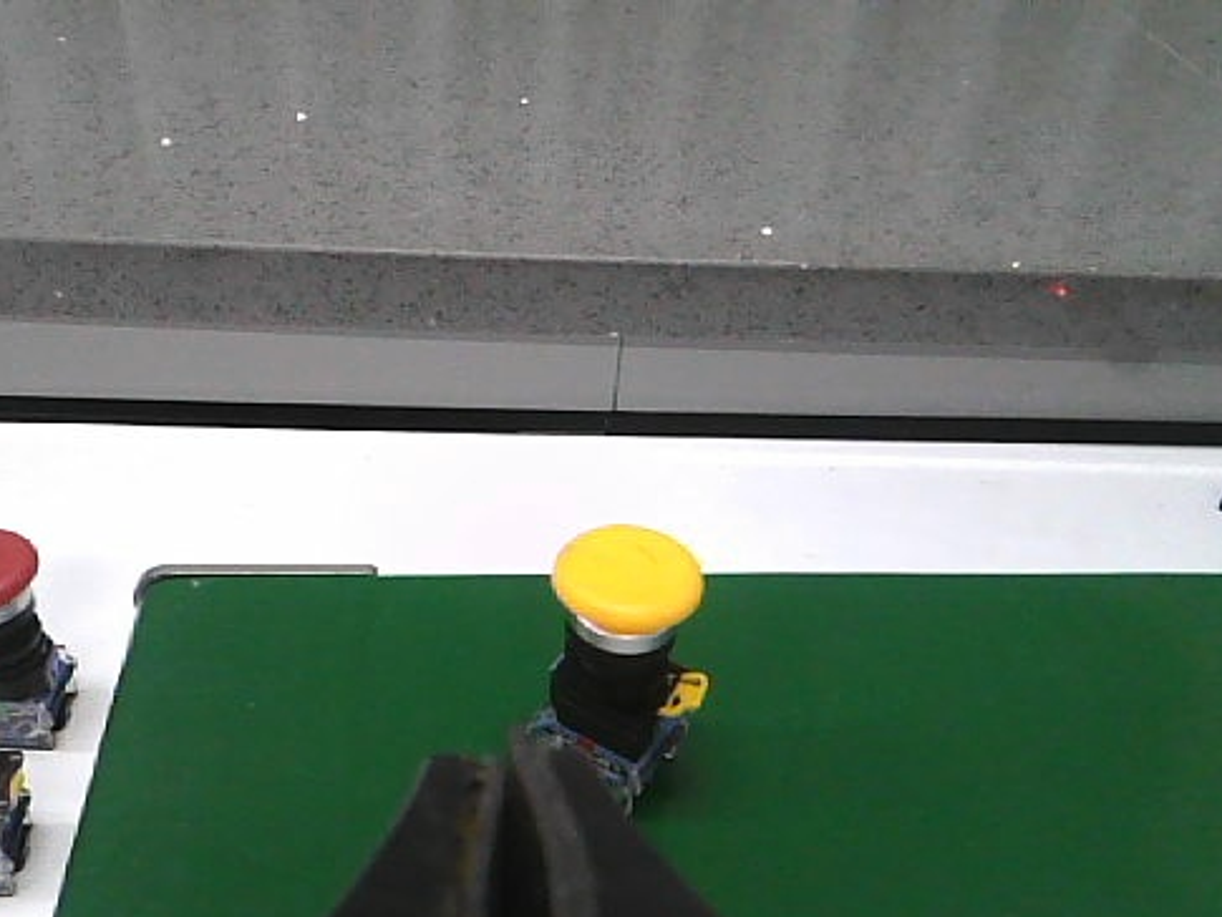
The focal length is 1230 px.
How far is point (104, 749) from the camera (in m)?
0.354
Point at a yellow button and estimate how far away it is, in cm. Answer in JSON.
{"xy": [623, 578], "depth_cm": 30.8}
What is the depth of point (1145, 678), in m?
0.390
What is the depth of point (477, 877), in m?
0.091
